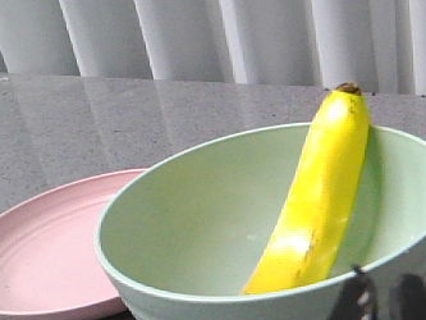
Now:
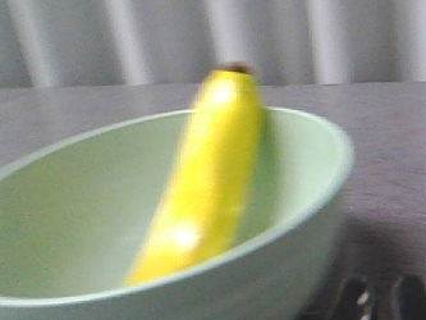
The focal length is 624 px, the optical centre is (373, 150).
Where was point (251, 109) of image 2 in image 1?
[360, 128]
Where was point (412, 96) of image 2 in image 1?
out of view
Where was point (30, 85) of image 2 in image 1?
[143, 77]
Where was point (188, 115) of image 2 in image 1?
[302, 129]
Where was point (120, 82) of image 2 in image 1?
[226, 80]
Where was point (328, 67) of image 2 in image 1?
[422, 77]
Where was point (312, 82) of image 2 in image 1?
[407, 92]
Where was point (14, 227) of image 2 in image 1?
[151, 221]
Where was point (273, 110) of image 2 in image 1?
[380, 130]
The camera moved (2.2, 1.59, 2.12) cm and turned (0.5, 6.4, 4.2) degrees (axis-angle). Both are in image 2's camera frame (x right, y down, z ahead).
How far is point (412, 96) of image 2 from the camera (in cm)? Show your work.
Match in image 1: out of view, so can't triangulate
Estimated depth ≈ 66.3 cm
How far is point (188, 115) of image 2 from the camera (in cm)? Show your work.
Match in image 1: (302, 129)
Lens distortion: small
Corrected for the turn = (302, 129) rotated by (-0.5, -6.4, -4.2) degrees = (229, 142)
Shift in x = 229 - 188 = 41 px
Pixels from centre = 229 - 373 = -144 px
Depth = (focal length · move right - pixels from centre · move ahead) / shift = (624 · 2.2 - (-144) · 2.12) / 41 = (1372.8 - (-305.28)) / 41 = 1678.08 / 41 = 40.9 cm
